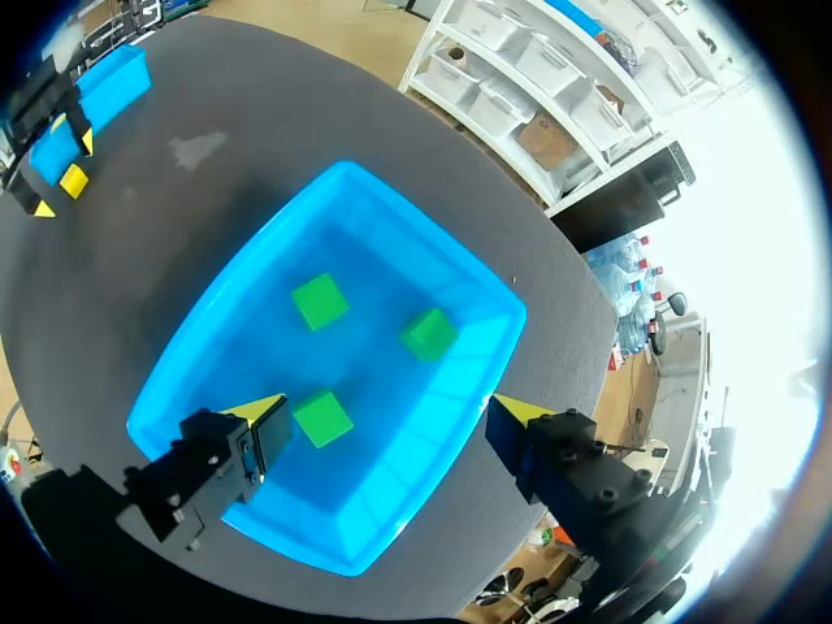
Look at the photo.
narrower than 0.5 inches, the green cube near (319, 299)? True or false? False.
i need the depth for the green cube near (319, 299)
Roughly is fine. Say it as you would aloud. Seven inches.
